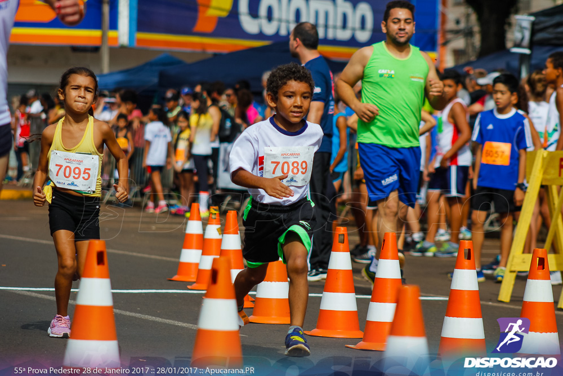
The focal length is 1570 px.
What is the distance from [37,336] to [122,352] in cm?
92

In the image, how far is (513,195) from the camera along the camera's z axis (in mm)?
17214

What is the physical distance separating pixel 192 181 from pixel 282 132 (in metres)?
19.9

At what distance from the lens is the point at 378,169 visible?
13.5m

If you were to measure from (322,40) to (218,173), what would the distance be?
28.9 metres

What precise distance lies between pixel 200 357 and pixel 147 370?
2.58ft

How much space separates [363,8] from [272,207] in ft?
160

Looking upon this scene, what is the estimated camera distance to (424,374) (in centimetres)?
760

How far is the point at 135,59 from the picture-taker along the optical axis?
188ft

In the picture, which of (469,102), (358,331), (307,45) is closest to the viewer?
(358,331)

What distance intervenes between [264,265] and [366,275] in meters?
3.42

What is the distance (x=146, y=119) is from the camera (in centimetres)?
3404

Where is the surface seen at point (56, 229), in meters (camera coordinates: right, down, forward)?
(-1.46, 0.27, 10.15)

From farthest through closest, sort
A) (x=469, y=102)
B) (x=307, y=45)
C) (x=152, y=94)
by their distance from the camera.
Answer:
(x=152, y=94)
(x=469, y=102)
(x=307, y=45)

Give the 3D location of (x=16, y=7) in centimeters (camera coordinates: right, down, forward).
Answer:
(-130, -88, 773)

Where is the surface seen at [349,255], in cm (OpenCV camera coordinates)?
(48, 48, 1112)

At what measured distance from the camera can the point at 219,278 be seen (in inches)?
284

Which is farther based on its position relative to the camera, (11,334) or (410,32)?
(410,32)

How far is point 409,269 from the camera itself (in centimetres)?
1793

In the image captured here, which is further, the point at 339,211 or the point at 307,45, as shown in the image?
the point at 339,211

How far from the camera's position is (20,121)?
133 ft

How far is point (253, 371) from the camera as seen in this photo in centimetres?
804

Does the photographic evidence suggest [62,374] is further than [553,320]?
No
